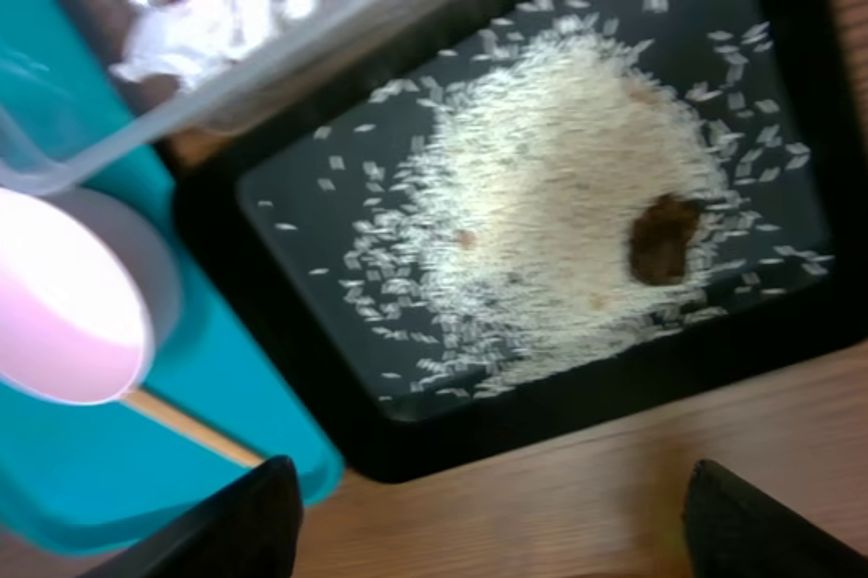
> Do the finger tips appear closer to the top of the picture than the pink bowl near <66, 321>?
No.
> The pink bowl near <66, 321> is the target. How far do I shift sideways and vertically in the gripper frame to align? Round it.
You'd move 25 centimetres left and 7 centimetres down.
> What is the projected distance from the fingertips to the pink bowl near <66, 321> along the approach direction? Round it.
That'd be 20 centimetres.
